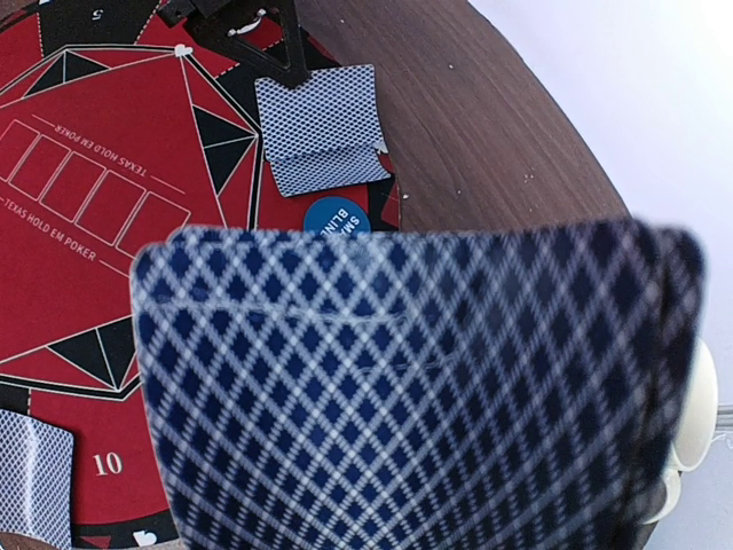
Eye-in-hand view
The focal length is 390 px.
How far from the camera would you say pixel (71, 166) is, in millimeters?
Looks like 213mm.
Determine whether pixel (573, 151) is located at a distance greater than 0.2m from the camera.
Yes
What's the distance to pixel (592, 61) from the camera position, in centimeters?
I'd say 36.6cm.
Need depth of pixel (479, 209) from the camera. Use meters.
I'd estimate 0.328m.
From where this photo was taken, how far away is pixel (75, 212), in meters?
Roughly 0.209m from the viewpoint.
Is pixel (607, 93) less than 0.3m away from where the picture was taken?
No
